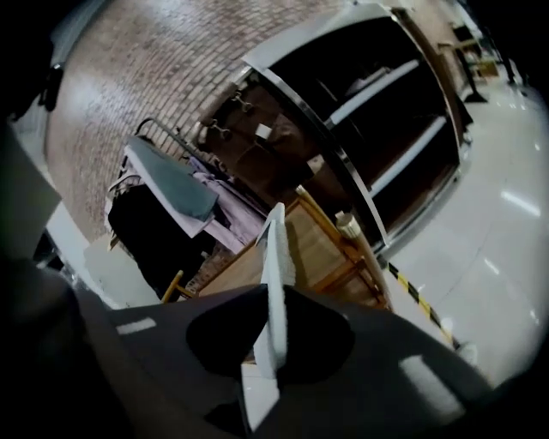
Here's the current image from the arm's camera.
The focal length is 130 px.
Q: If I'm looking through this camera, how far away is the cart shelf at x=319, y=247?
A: 21.0 centimetres
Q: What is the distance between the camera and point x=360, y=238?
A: 14.0 centimetres
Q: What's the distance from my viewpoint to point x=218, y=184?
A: 51.4 centimetres
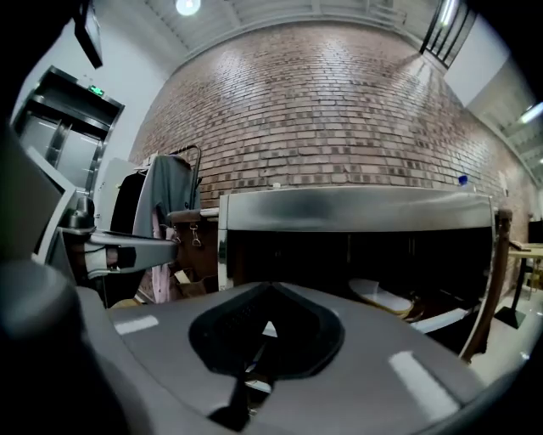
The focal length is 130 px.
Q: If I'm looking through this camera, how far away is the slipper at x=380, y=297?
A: 27.8 centimetres
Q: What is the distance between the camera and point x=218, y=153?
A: 87.4 centimetres
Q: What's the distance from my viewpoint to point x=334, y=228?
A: 20.2 centimetres
